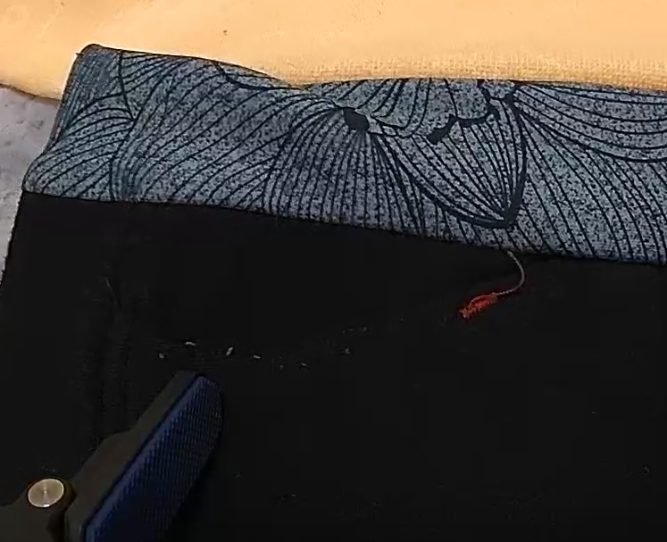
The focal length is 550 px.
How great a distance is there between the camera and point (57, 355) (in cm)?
12.5

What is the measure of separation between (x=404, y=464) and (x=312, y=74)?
12.0 centimetres

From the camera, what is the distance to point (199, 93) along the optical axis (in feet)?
0.469

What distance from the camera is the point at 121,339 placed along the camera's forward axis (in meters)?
0.124

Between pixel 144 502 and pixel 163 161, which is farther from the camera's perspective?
pixel 163 161

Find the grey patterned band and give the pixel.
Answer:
(531, 170)

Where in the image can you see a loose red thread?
(487, 300)

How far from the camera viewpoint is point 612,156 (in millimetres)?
119

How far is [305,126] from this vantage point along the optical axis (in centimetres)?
13.5

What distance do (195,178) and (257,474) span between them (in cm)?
7.3

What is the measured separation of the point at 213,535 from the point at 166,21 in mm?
186

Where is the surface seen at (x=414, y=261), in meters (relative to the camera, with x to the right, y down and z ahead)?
(0.018, -0.002, 0.122)

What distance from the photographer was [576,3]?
153 millimetres

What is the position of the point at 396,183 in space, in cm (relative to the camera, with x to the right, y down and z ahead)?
(1.5, -2.0, 12.7)

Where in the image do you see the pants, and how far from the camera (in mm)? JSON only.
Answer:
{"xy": [442, 412], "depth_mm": 105}

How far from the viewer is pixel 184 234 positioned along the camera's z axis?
13.2 centimetres

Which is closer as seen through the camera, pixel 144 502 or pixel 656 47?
pixel 144 502

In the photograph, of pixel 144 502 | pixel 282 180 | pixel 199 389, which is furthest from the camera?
pixel 282 180

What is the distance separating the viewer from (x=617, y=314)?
107 mm

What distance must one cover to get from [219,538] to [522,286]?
0.275 feet
